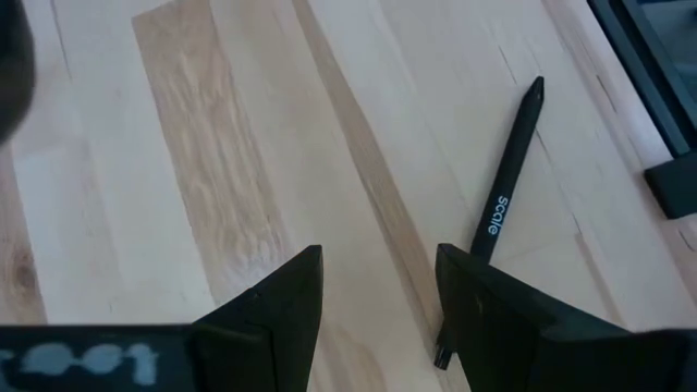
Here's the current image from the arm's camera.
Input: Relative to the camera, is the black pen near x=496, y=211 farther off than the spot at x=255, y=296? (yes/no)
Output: yes
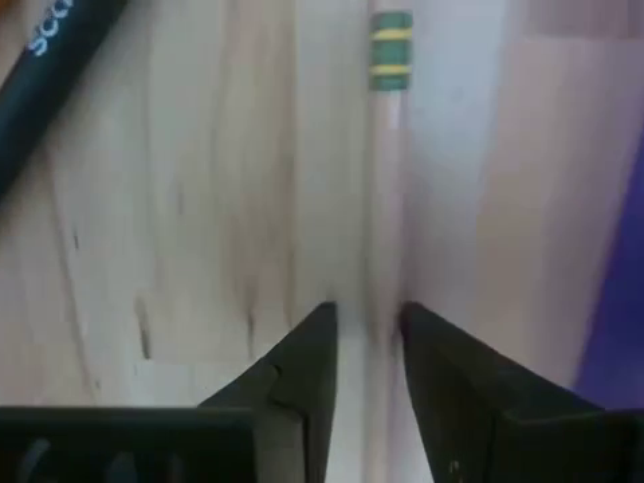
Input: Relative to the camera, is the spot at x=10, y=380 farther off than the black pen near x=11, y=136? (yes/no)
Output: yes
